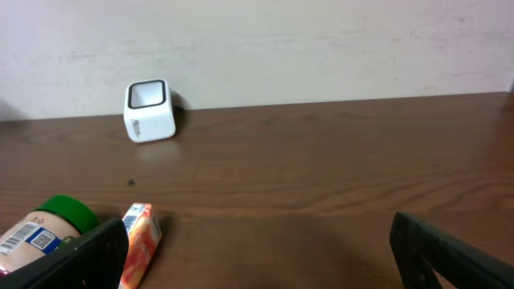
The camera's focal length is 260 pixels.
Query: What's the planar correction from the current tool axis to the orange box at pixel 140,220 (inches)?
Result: The gripper should go 4.5 in to the left and 4.1 in down.
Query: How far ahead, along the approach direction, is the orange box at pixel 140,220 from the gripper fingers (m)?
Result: About 0.129 m, forward only.
